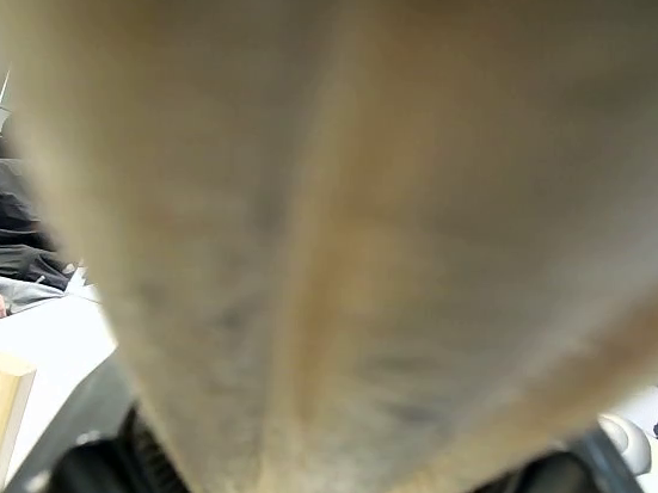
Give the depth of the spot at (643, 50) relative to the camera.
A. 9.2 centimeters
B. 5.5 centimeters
B.
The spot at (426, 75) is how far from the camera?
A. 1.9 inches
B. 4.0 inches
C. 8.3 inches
A.
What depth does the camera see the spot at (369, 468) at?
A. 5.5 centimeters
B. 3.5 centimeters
A.
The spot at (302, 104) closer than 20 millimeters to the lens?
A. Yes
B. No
B.
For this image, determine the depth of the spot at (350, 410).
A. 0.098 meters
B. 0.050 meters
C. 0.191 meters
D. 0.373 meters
B.
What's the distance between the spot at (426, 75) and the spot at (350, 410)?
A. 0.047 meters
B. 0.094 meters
A.
